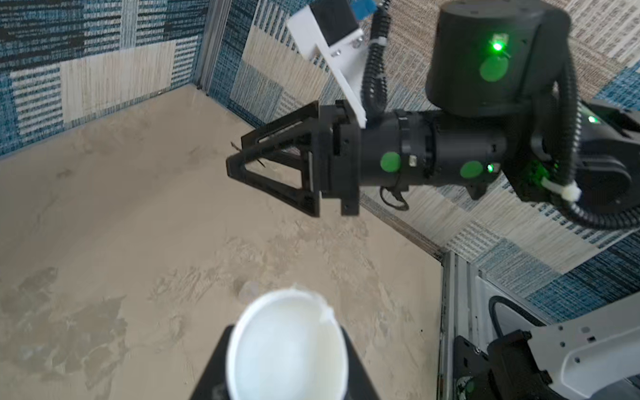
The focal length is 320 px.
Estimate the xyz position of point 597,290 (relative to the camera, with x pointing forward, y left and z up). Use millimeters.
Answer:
(725, -545, -162)

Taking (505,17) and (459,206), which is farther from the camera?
(459,206)

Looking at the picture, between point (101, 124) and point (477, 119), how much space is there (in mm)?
594

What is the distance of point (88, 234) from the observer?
1.350 ft

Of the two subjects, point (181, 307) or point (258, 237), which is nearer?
point (181, 307)

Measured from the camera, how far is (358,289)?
0.582m

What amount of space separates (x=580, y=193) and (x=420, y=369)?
400mm

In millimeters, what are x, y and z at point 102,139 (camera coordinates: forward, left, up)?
(514, 384, 99)

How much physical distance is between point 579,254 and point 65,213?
90.3 cm

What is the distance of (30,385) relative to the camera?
0.304 m

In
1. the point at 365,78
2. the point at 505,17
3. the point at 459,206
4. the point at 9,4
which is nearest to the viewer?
the point at 505,17

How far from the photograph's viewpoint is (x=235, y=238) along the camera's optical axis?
525 millimetres

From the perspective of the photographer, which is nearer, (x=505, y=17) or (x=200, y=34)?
(x=505, y=17)

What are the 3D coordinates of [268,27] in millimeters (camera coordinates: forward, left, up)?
(670, 117, 364)

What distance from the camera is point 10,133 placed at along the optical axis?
431 mm

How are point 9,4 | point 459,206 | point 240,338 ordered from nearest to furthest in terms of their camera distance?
1. point 240,338
2. point 9,4
3. point 459,206

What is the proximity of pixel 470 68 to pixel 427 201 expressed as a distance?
22.41 inches

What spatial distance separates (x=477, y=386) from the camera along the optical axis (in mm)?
512

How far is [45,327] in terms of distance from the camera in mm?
334

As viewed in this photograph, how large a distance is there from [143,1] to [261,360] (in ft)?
2.112

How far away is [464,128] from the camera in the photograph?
240mm

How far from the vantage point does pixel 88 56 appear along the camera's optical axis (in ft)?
1.559

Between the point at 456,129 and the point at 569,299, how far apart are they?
706 mm
